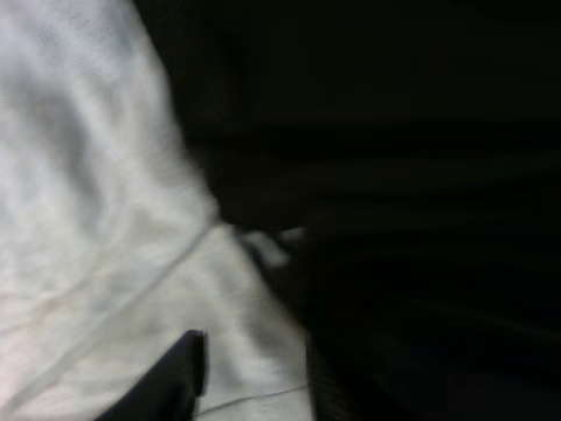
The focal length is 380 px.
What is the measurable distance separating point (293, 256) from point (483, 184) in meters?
0.051

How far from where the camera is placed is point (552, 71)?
0.088 meters

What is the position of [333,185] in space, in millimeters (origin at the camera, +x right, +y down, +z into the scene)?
(14, -7, 102)

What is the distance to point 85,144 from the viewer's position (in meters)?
0.124

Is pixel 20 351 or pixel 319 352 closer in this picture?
pixel 319 352

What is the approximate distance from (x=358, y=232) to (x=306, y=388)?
0.047 meters

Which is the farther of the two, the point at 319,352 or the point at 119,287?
the point at 119,287

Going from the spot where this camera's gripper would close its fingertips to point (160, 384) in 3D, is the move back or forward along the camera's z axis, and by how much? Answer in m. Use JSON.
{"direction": "back", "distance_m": 0.032}

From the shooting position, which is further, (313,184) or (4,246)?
(4,246)

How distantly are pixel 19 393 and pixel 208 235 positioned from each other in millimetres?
99

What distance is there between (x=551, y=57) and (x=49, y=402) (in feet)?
0.597

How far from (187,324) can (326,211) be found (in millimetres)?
56

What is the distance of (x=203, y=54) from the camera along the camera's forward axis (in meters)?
0.104

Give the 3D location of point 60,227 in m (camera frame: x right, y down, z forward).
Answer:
(-0.078, 0.006, 0.129)

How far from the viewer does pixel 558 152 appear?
8.9cm

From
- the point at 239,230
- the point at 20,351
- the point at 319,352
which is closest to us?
the point at 319,352

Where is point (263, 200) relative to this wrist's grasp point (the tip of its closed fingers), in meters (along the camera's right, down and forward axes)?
(0.001, -0.037, 0.012)

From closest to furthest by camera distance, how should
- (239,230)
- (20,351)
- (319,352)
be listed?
(319,352)
(239,230)
(20,351)

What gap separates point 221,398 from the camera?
0.111 m

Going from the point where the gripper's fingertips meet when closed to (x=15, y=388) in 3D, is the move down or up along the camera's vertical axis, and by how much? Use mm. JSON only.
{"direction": "down", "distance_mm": 32}

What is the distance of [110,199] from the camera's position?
4.84 inches

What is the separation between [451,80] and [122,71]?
0.096 meters

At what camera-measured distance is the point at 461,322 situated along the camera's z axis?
9.7 centimetres

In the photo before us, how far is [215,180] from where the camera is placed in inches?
4.36

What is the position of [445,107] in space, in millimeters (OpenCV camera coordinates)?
(40, -25, 93)

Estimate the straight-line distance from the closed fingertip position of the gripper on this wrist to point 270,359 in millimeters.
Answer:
18

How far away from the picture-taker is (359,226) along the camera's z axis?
0.335 feet
